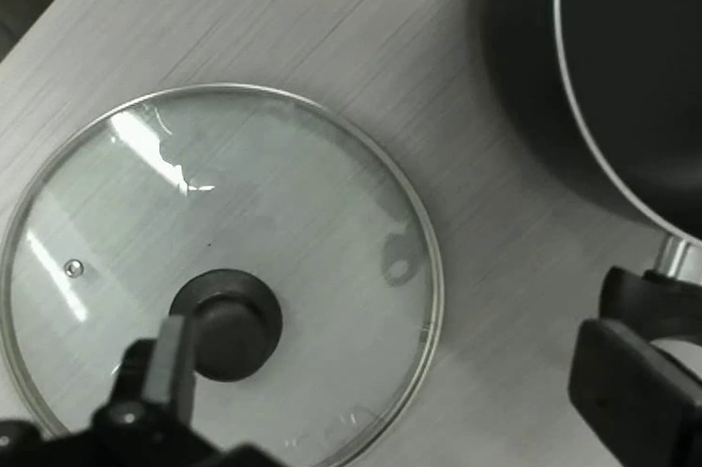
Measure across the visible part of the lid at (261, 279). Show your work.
Physical size ≈ 25.0 cm
Edges: (9, 231), (441, 314)
Size in pixels = √((441 - 9)² + (314 - 231)²) = 440 px
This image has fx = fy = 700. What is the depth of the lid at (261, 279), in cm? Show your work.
Depth = focal length · physical size / size in pixels = 700 · 25.0 / 440 = 39.8 cm
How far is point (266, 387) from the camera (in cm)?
42.0
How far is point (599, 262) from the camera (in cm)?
40.5
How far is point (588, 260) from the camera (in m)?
0.404
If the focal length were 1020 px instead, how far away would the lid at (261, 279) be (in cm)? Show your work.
Depth = focal length · physical size / size in pixels = 1020 · 25.0 / 440 = 58.0 cm
